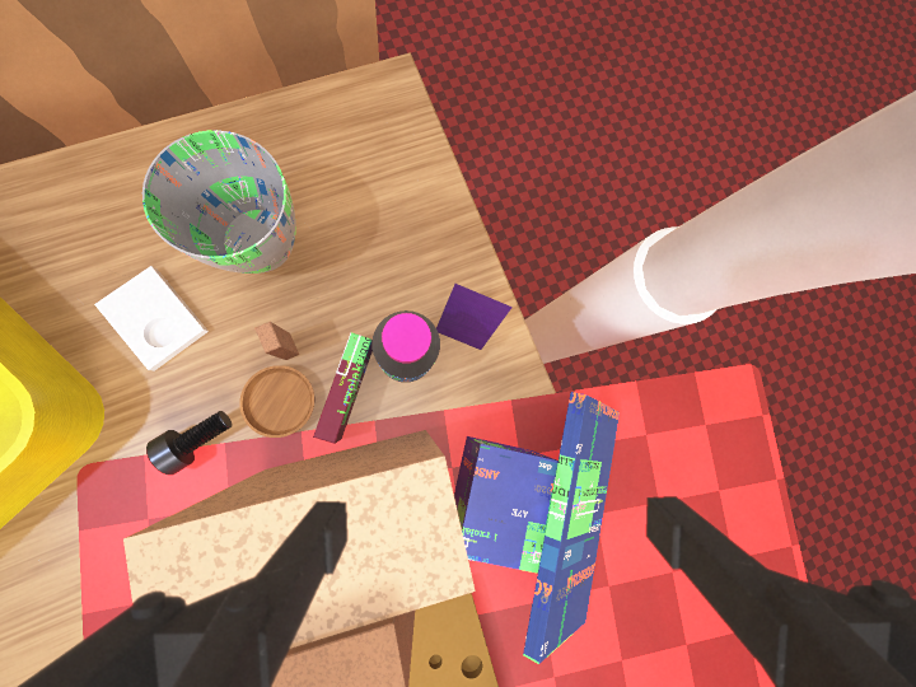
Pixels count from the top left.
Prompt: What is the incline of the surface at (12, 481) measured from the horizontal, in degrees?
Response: 90

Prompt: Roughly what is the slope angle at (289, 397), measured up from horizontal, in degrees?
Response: 0

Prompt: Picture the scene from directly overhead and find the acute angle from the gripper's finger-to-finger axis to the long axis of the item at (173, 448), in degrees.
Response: 33

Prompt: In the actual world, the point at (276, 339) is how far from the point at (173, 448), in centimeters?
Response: 11.2

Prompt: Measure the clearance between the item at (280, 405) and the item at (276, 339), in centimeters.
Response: 0.5

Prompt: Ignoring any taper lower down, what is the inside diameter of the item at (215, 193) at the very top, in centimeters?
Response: 8.5

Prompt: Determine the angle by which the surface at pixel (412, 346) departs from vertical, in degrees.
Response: 90

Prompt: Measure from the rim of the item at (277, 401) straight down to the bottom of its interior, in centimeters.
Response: 0.7

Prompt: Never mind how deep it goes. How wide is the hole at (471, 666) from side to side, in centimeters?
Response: 1.6

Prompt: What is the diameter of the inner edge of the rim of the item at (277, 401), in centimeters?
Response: 5.2

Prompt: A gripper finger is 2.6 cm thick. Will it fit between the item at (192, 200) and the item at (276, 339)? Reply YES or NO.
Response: YES

